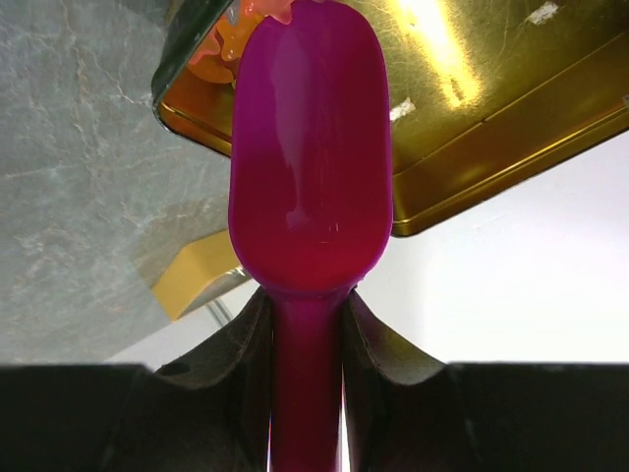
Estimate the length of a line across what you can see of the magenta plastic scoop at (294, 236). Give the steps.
True size: about 5.2 cm
Opposite edges: (231, 236), (387, 236)
Apparent size = 387 - 231 = 156 px
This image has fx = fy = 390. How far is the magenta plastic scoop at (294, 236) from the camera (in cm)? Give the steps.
Depth = focal length * true size / apparent size = 390 * 5.2 / 156 = 13.0 cm
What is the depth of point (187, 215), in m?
0.362
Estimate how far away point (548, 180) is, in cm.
48.6
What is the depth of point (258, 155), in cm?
13.0
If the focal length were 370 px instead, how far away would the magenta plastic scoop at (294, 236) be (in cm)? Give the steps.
Depth = focal length * true size / apparent size = 370 * 5.2 / 156 = 12.3 cm
